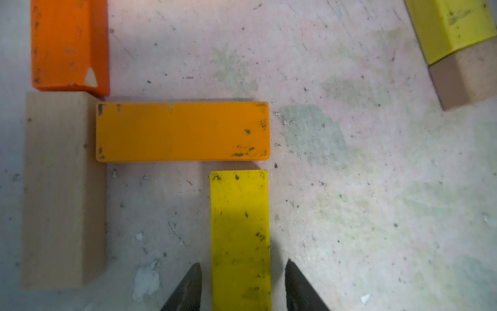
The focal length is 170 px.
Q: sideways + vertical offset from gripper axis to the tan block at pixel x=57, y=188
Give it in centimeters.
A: left: 8.7, up: 4.2
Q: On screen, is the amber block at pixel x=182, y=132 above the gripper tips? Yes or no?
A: yes
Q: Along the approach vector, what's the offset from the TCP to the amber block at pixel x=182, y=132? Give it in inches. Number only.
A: 0.8
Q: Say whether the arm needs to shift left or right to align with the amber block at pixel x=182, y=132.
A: left
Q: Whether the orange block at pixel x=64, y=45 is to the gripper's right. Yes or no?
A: no
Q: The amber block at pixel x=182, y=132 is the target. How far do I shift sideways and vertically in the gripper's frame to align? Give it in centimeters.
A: left: 3.0, up: 6.3
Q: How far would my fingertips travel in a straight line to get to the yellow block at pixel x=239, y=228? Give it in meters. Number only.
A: 0.025
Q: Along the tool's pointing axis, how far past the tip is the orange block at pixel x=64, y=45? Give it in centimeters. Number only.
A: 3.7
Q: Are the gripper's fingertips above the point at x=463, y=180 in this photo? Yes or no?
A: no
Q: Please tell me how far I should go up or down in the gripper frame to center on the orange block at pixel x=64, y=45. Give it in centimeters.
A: up: 9.9
